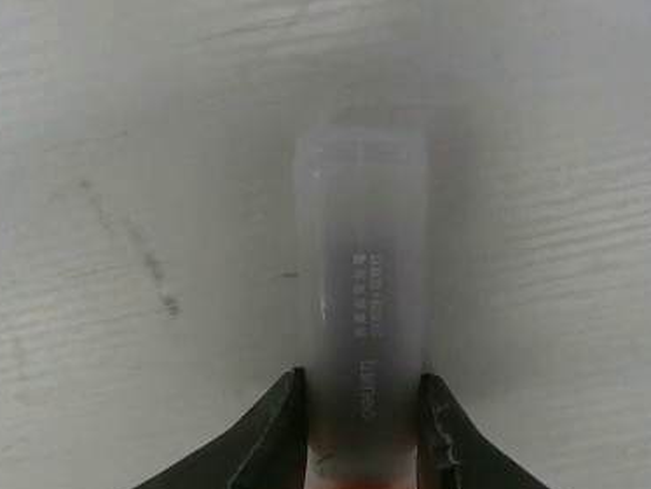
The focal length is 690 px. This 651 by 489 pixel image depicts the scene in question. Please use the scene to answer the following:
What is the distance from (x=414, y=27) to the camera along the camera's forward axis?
0.119 m

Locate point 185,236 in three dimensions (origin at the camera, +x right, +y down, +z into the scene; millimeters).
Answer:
(-28, -1, 141)

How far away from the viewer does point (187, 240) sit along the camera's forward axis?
14.1cm

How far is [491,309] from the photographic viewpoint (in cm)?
13.7

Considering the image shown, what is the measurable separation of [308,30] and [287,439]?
69 mm

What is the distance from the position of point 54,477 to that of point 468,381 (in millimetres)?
107

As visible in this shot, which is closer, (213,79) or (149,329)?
(213,79)

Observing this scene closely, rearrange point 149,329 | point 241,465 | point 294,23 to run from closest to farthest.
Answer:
point 241,465 → point 294,23 → point 149,329

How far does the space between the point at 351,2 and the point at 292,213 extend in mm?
40

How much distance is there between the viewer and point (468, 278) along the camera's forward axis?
13.5cm

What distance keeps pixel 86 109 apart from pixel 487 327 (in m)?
0.088

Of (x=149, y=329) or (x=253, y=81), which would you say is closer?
(x=253, y=81)

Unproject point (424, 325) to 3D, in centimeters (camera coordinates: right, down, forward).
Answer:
(2.0, 1.6, 13.6)

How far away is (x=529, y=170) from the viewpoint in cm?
12.5

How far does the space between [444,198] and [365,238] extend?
0.018 metres

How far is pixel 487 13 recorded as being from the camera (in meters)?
0.116

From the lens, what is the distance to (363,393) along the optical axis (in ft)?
0.429

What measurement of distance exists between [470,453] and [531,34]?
0.070 m

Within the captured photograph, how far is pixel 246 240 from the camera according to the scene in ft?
0.457

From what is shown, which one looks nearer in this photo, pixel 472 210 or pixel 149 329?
pixel 472 210

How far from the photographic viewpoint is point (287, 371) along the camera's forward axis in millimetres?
151

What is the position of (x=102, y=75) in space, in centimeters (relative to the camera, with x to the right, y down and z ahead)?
(-4.0, -3.0, 13.0)

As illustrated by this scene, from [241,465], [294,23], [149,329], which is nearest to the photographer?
[241,465]
